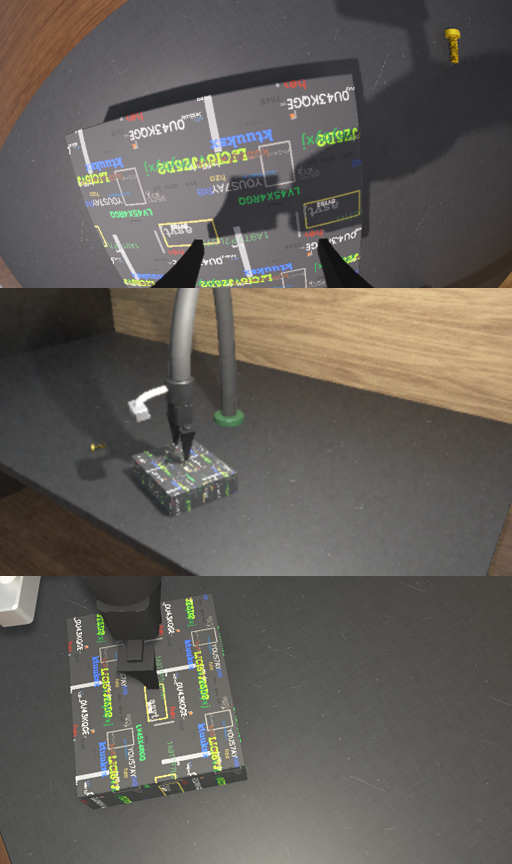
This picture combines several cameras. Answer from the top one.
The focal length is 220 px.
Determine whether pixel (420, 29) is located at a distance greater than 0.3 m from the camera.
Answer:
No.
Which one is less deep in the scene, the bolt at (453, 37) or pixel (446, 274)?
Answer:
The bolt at (453, 37).
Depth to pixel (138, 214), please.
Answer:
Roughly 0.132 m.
